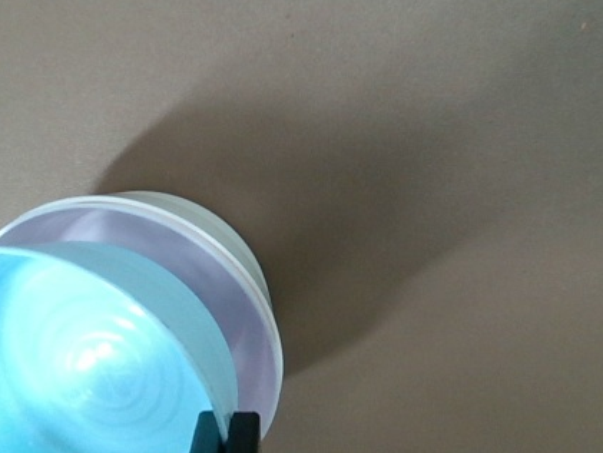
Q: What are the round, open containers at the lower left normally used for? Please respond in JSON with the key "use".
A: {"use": "holding food or other items"}
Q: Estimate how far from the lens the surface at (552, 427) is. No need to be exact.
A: around 230 millimeters
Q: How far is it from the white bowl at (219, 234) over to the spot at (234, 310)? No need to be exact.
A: around 30 millimeters
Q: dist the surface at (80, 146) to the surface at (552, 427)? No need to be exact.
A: around 218 millimeters
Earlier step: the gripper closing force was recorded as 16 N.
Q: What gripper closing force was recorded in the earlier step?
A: 16 N
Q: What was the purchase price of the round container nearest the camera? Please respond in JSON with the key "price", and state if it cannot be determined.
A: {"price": "cannot be determined from the photo"}
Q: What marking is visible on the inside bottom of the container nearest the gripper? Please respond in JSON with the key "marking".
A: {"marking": "concentric rings"}
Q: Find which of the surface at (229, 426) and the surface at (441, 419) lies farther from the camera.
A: the surface at (441, 419)
